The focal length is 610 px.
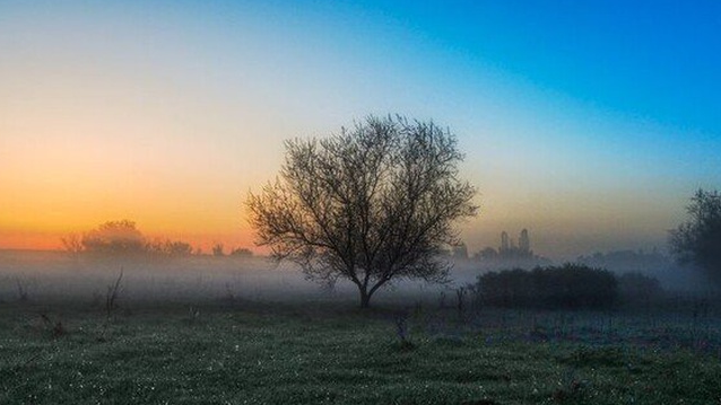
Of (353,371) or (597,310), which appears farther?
(597,310)

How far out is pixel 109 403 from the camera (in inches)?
619

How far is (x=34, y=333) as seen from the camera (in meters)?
30.8

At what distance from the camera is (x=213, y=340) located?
2862 cm

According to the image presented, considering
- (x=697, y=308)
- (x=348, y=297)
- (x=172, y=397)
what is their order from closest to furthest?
1. (x=172, y=397)
2. (x=697, y=308)
3. (x=348, y=297)

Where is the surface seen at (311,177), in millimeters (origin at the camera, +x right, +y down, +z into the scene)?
(-4292, -2160, 53270)

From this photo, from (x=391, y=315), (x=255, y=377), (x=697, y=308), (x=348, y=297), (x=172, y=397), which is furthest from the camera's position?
(x=348, y=297)

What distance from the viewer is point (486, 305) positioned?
64.1 metres

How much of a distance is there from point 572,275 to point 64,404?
5919cm

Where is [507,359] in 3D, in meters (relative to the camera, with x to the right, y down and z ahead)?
(6.12, 6.52, 25.06)

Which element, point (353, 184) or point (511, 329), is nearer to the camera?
point (511, 329)

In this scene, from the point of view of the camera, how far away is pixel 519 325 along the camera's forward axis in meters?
41.7

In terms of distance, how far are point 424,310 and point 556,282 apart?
21.3 metres

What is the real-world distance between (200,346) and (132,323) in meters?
12.3

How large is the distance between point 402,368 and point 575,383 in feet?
20.8

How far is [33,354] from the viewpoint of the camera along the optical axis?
2293 centimetres

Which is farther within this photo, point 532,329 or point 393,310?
point 393,310

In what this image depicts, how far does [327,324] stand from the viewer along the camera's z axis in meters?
40.3

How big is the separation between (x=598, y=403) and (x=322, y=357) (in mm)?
11003

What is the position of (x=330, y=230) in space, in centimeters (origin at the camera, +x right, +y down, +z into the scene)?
(-261, 249, 5312)

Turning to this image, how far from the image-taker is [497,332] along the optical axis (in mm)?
36707

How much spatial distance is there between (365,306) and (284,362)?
30.0 meters

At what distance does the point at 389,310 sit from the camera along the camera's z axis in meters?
52.6
